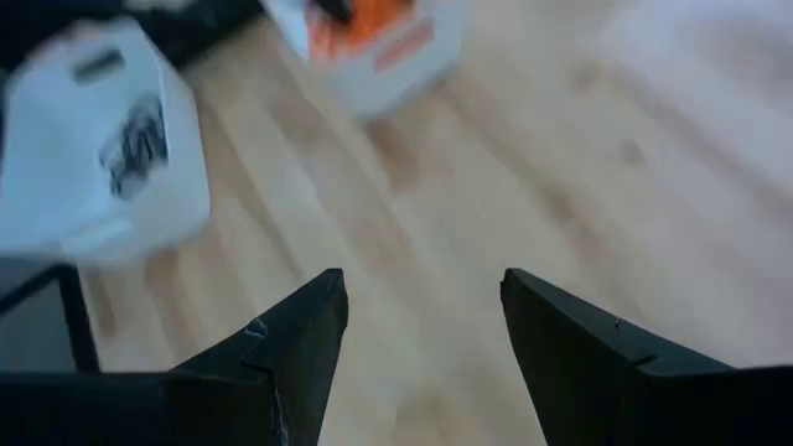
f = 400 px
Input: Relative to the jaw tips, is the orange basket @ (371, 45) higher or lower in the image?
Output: higher
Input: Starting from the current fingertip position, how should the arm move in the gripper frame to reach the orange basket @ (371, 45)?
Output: 2.8 cm left, 7.3 cm up and 22.2 cm forward
